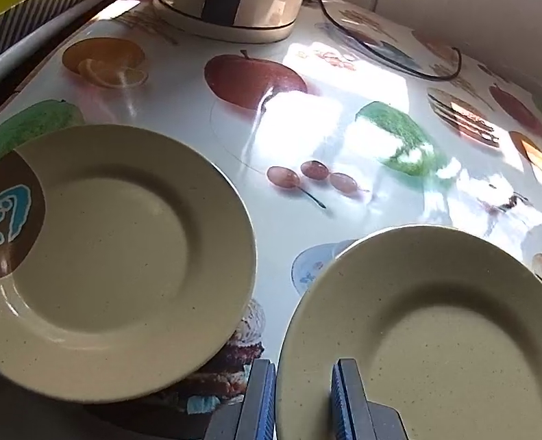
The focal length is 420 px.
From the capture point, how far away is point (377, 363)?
0.14 meters

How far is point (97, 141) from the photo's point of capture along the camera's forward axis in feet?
0.70

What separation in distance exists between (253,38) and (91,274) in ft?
0.88

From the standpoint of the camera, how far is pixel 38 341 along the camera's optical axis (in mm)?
146

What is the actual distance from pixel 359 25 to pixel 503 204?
292mm

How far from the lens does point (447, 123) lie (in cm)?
37.6

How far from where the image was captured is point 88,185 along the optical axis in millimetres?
205

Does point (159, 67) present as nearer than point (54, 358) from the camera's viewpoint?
No

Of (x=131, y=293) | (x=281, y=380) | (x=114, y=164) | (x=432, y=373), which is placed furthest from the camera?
(x=114, y=164)

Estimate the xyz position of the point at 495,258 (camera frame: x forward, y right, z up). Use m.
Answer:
(0.165, 0.098, -0.015)

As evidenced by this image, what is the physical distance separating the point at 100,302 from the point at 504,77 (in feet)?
2.12

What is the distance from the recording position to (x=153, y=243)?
0.20 metres

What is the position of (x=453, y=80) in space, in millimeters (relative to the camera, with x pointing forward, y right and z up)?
(465, 220, 177)

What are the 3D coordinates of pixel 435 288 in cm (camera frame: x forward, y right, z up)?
(15.6, 6.5, -2.6)

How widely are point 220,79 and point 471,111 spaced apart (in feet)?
0.93

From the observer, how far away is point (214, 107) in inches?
11.22

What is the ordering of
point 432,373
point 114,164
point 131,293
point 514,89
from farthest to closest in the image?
point 514,89 > point 114,164 > point 131,293 > point 432,373

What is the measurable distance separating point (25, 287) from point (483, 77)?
0.59 meters

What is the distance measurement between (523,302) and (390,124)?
8.45 inches

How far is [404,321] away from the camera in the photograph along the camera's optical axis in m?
0.15

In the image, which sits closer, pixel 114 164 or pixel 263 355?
pixel 263 355

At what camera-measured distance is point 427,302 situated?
6.07 inches

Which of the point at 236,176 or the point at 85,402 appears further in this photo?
the point at 236,176
